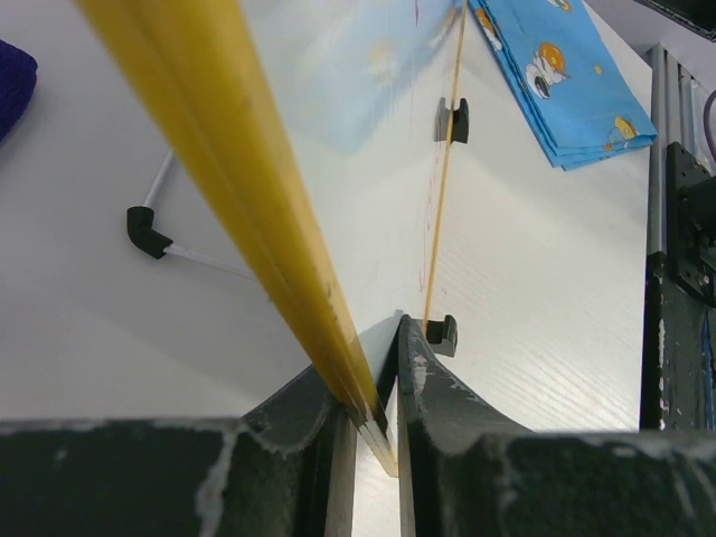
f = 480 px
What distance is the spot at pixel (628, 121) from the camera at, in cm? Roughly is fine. Looking through the camera, the spot at pixel (628, 121) is about 47 centimetres away.
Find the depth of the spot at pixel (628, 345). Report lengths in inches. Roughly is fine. Looking through the camera, the spot at pixel (628, 345) is about 14 inches away.
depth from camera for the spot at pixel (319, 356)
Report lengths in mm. Seen from the camera, the spot at pixel (319, 356) lies at a depth of 74 millimetres.
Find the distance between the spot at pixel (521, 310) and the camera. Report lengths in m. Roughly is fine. Relative to the camera, the spot at pixel (521, 310) sits at a depth of 0.32 metres.
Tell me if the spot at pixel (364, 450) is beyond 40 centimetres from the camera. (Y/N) N.
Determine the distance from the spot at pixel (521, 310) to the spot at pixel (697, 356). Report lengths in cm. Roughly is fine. A straight line from the spot at pixel (521, 310) to the spot at pixel (697, 356) would be 21 centimetres long.
